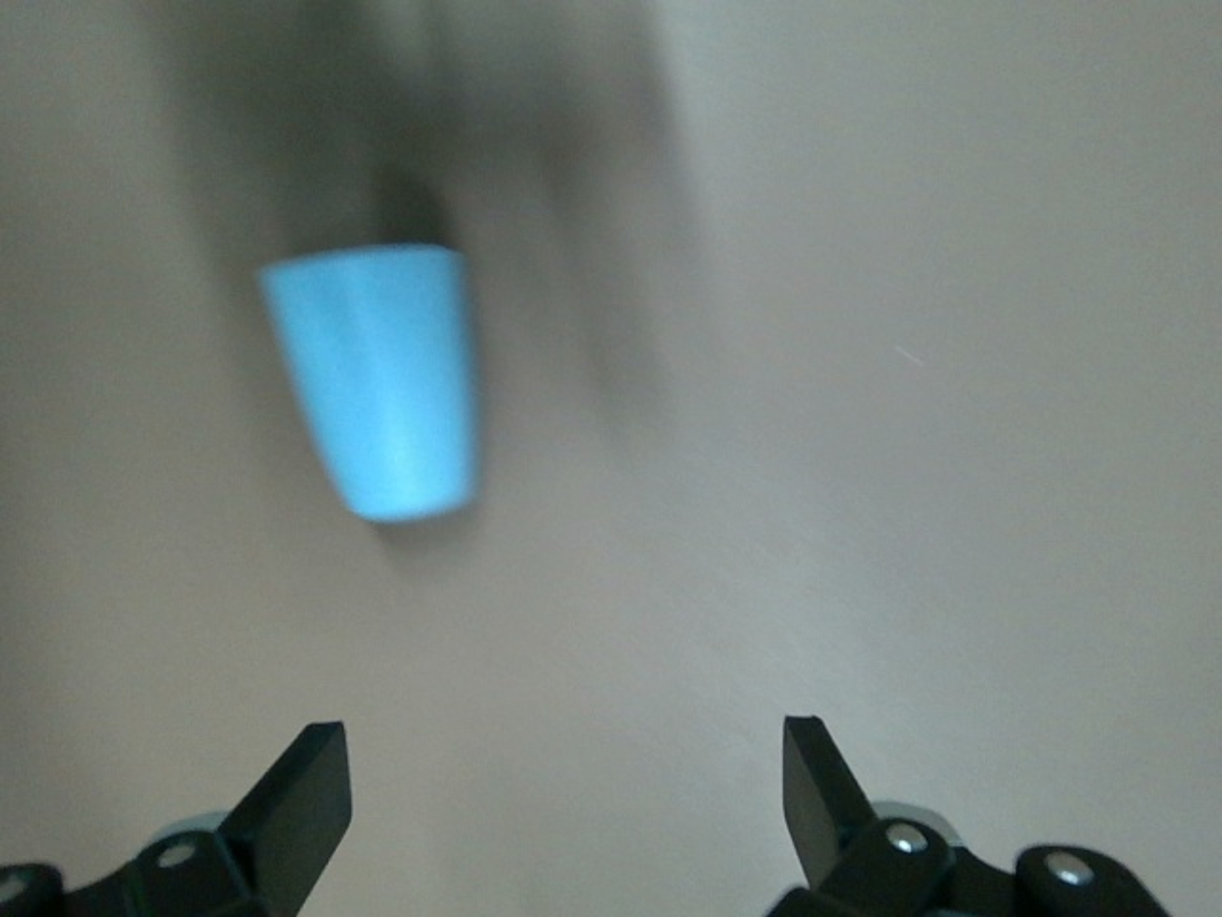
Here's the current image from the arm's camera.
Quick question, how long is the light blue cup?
0.110 meters
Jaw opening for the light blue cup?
0.072 meters
